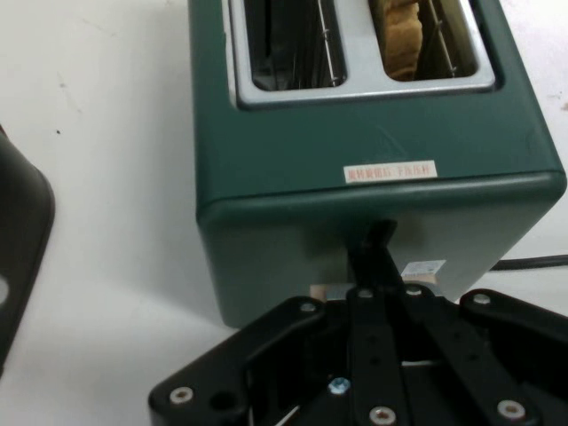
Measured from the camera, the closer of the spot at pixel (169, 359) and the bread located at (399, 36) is the bread located at (399, 36).
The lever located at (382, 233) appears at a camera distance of 18.7 cm.
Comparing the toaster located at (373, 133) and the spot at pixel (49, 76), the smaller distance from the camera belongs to the toaster located at (373, 133).
